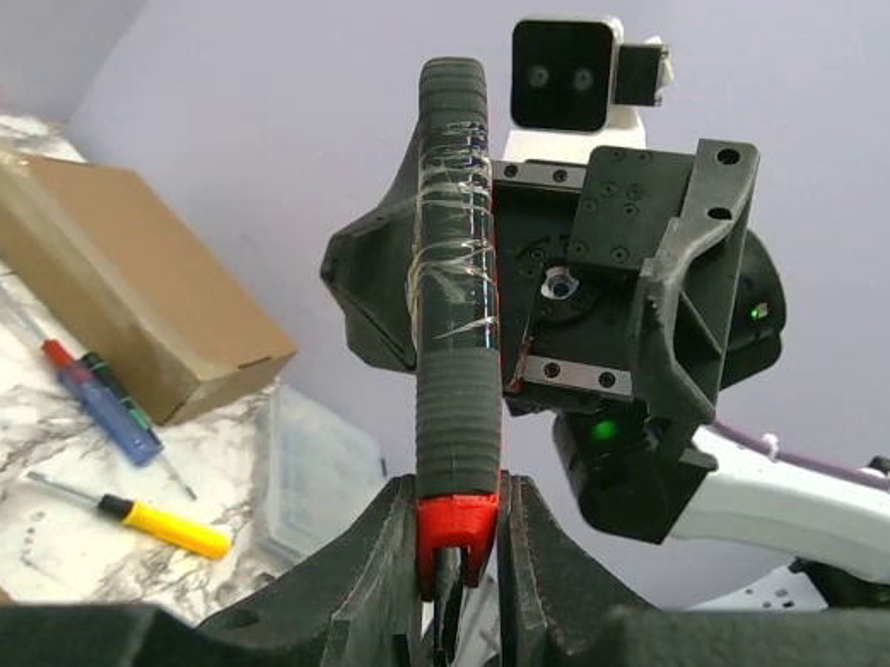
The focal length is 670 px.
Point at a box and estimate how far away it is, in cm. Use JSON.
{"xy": [94, 243], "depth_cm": 56.9}
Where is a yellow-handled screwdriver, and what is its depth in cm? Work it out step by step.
Position in the image: (173, 531)
Endpoints: (26, 475), (228, 550)
Size in pixels = sqrt((228 - 26)**2 + (550 - 475)**2) = 215 px
Actual size ~ 14.6 cm
Depth = focal length * actual size / size in pixels = 670 * 14.6 / 215 = 45.5 cm
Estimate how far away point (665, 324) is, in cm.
16.3
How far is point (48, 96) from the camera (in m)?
0.754
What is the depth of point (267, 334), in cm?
69.6
